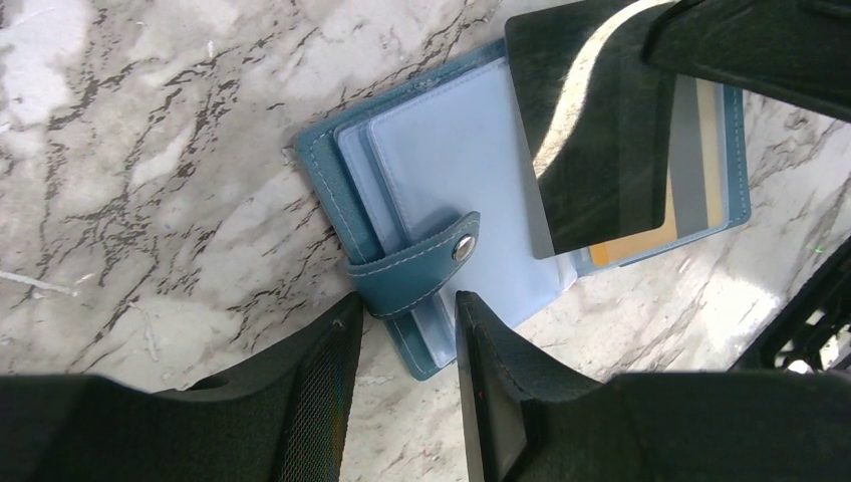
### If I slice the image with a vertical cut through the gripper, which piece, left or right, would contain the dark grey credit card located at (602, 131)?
Right.

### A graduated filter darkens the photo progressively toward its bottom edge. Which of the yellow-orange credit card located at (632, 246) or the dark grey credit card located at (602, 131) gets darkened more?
The yellow-orange credit card.

